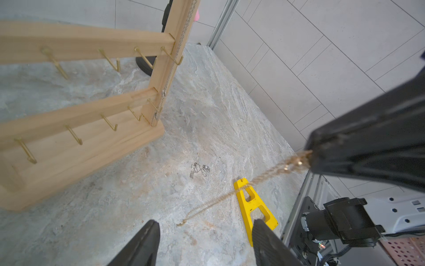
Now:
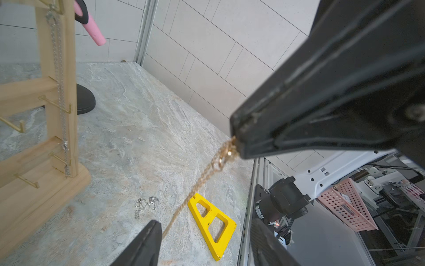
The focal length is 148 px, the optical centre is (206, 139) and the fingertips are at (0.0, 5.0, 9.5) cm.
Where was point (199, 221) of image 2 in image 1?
[243, 203]
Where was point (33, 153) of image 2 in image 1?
[140, 94]
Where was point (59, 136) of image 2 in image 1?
[156, 87]
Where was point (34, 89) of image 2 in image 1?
[161, 40]
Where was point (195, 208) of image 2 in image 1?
[241, 190]
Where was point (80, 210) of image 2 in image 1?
[153, 153]
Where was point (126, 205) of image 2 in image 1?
[185, 163]
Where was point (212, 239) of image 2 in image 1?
[251, 225]
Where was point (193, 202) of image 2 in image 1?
[240, 185]
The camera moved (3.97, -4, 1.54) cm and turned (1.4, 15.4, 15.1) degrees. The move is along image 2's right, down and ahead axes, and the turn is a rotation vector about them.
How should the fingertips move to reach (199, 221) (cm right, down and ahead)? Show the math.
Same point in image 1: (243, 203)
Lens distortion: small, but non-square pixels can throw off triangulation
Depth by eye ≈ 32.7 cm
Right of the camera ≈ -1.4 cm
Down from the camera ≈ 16.8 cm
From the fingertips = (right, down, depth) − fingertips = (-1.4, 16.8, 32.7) − (0.0, 5.0, 9.5) = (-1.4, 11.8, 23.2) cm
If I closed now, would that point be between the fingertips? no
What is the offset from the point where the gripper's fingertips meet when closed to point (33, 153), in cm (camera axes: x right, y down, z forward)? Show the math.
Same point in image 1: (140, 94)
Lens distortion: small
Corrected for the turn = (140, 94) rotated by (-1.4, -15.4, -15.1) degrees = (74, 118)
Parallax in x = 74 − 33 = 41 px
Pixels from centre = 74 − 206 = -132 px
Depth = (focal length × move right − pixels from centre × move ahead) / parallax = (148 × 3.97 − (-132) × 1.54) / 41 = (587.56 − (-203.28)) / 41 = 790.84 / 41 = 19.3 cm
Right of the camera ≈ -22.5 cm
Down from the camera ≈ 1.6 cm
From the fingertips = (right, down, depth) − fingertips = (-22.5, 1.6, 19.3) − (0.0, 5.0, 9.5) = (-22.5, -3.4, 9.8) cm
If I closed now, would that point be between the fingertips? no
